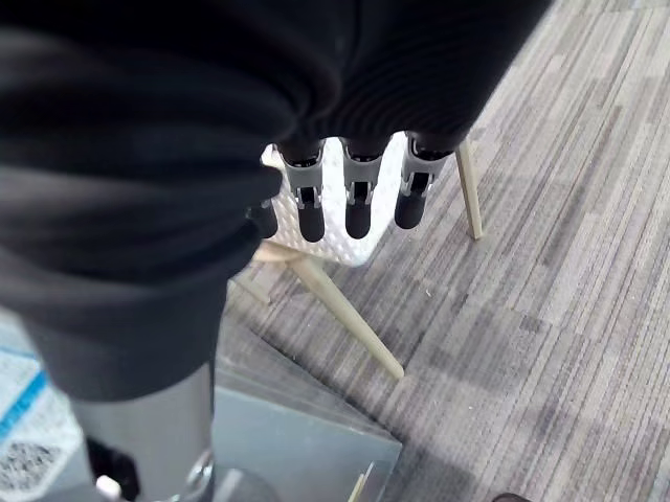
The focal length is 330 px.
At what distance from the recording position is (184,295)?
0.06m

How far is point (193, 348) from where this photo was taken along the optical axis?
0.229 feet

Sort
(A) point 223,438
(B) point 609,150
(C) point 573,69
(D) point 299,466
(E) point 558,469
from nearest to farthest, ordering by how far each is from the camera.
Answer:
(A) point 223,438
(D) point 299,466
(E) point 558,469
(B) point 609,150
(C) point 573,69

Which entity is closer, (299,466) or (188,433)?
(188,433)

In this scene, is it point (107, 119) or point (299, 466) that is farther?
point (299, 466)

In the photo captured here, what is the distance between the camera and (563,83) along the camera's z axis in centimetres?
87.2

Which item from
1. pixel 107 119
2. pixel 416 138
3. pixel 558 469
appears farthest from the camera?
pixel 558 469

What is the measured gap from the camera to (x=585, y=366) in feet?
1.75

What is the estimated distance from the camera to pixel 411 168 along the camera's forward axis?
0.13 metres

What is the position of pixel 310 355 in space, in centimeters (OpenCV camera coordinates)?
(-2.1, 20.9, 78.0)

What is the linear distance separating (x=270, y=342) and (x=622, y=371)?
69.1 cm

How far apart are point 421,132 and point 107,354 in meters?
0.08

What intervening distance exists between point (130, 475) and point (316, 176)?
119 mm

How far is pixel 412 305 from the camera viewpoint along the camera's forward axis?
0.73 meters

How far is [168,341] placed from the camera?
64mm

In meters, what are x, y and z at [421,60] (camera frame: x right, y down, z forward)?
(0.019, -0.038, 0.060)

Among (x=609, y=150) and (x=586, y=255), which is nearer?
(x=586, y=255)

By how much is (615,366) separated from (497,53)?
2.155 ft

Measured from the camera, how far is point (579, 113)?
800 mm

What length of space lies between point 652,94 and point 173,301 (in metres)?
1.11

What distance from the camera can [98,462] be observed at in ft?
0.25

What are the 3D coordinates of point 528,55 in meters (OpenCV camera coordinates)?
(0.628, -0.635, 0.992)

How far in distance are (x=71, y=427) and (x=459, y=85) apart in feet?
0.79
